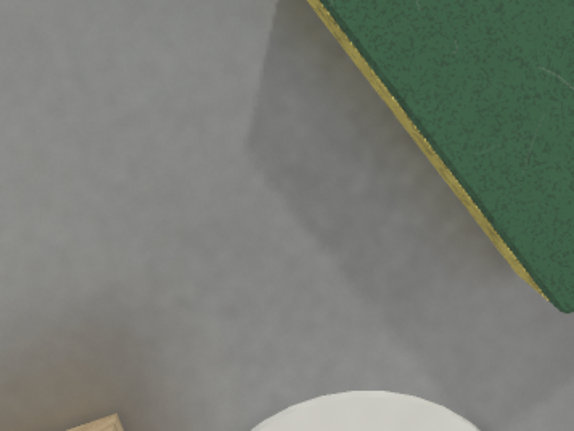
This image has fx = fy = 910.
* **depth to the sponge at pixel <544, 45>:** 197 mm.
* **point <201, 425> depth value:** 245 mm.
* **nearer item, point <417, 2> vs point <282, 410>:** Point <417, 2>.
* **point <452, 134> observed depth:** 200 mm.
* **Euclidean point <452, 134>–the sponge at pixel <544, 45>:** 27 mm.
